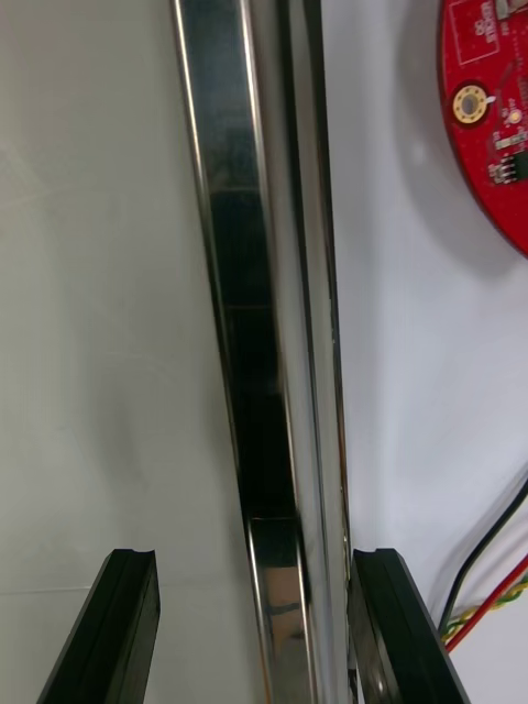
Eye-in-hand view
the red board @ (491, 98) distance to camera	3.0 in
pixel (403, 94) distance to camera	3.5 in
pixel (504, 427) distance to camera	4.3 in
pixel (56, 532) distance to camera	5.1 in
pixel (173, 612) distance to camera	5.5 in
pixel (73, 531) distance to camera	5.1 in
